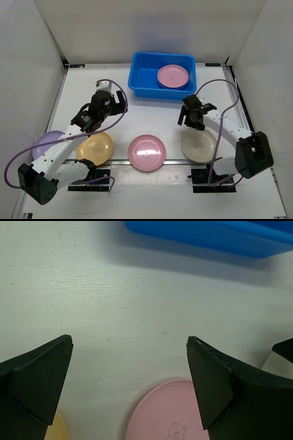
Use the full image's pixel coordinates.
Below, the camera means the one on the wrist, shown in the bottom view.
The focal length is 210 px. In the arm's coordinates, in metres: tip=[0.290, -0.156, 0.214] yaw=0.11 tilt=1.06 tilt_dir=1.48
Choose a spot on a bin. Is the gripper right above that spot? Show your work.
Bin: at (208, 225)
Spot straight below the gripper: (91, 343)
Offset right in the image ≈ 0.156 m
Offset up in the image ≈ 0.180 m
Image right, in the arm's axes = (cos(yaw), sin(yaw)) = (cos(0.11), sin(0.11)) = (0.994, 0.110)
Image up, in the arm's axes = (-sin(yaw), cos(yaw)) = (-0.110, 0.994)
Move = offset right * image right + offset up * image up = 0.156 * (0.994, 0.110) + 0.180 * (-0.110, 0.994) = (0.135, 0.196) m
New position = tip + move = (0.290, -0.156) + (0.135, 0.196) = (0.425, 0.040) m
Distance to move = sqrt(0.135^2 + 0.196^2) = 0.238 m
Lined up (within 0.02 m)? 0.238 >= 0.02, so no
